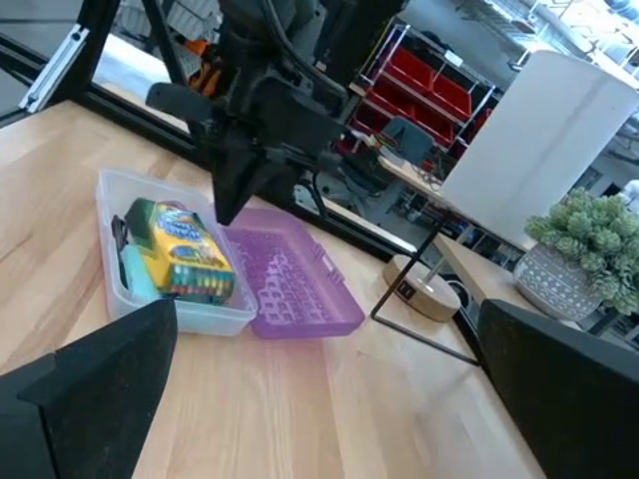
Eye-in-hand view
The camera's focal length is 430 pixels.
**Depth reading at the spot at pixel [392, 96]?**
Approximately 4.142 m

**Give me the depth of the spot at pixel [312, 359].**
Approximately 0.437 m

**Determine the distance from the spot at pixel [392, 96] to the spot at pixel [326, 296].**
Approximately 3.969 m

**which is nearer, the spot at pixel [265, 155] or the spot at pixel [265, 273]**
The spot at pixel [265, 155]

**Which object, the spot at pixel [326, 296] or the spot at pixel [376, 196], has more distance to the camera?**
The spot at pixel [376, 196]

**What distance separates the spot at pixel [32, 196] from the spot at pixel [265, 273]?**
Approximately 0.259 m

